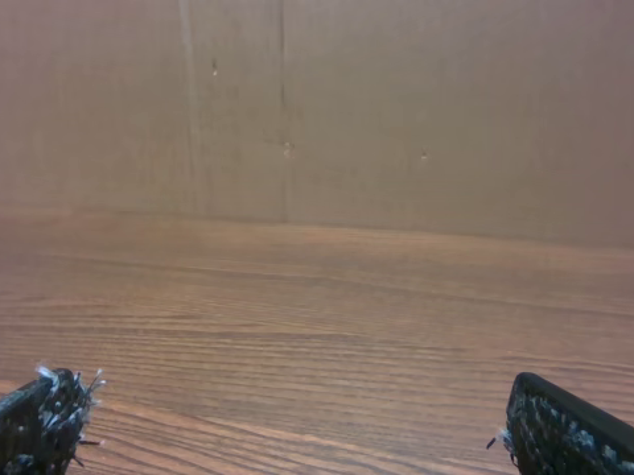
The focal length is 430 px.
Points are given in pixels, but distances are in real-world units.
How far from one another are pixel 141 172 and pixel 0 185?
0.297 m

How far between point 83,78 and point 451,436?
67.5 cm

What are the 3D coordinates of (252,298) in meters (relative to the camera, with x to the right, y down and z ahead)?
(-0.070, 0.067, 0.467)

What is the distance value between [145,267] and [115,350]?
6.40 inches

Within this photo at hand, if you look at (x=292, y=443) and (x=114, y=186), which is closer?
(x=292, y=443)

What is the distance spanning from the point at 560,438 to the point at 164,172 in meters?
0.669

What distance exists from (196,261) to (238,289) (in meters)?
0.093

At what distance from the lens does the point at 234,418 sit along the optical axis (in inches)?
12.58

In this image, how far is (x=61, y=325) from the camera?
0.423 m

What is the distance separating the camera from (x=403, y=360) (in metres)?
0.377

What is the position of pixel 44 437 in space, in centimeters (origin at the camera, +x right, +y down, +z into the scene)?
(-4.9, 3.6, 7.5)

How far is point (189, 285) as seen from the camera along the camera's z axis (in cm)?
49.4

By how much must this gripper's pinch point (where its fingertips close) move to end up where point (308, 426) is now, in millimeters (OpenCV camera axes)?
(-3, 104, 219)

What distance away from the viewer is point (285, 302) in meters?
0.459

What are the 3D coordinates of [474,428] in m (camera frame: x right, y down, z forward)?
(0.114, 0.138, 0.314)

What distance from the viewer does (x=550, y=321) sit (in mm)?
429

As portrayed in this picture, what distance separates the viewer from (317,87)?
1.882 ft

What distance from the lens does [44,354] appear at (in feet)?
1.259

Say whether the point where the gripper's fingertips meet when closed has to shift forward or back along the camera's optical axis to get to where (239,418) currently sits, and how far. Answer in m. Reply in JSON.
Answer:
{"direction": "forward", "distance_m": 0.225}

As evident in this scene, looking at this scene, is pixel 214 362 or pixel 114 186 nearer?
pixel 214 362

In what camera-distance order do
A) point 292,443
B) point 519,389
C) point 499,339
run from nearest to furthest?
1. point 519,389
2. point 292,443
3. point 499,339

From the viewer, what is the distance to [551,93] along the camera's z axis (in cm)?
52.3

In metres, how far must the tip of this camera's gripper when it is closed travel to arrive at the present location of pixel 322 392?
0.266

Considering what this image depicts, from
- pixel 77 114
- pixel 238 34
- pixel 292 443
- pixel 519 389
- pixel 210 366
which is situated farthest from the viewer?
pixel 77 114

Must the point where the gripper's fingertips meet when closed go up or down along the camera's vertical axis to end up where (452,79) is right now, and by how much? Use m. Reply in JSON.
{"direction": "up", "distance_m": 0.232}

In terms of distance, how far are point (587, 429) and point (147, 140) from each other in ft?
2.237
